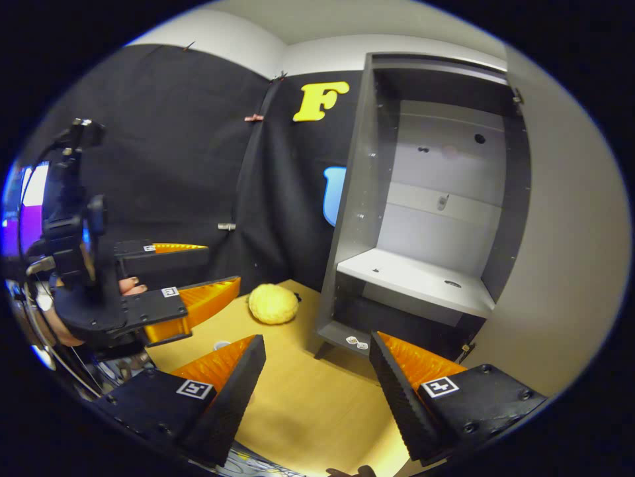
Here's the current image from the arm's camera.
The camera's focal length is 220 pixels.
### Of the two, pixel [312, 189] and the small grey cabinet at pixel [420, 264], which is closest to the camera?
the small grey cabinet at pixel [420, 264]

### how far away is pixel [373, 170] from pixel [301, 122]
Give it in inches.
24.8 inches

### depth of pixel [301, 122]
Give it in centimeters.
85.1 centimeters

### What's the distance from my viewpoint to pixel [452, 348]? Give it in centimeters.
38.7 centimeters

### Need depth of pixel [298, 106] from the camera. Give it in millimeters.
842 millimeters

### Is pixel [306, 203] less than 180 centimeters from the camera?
yes

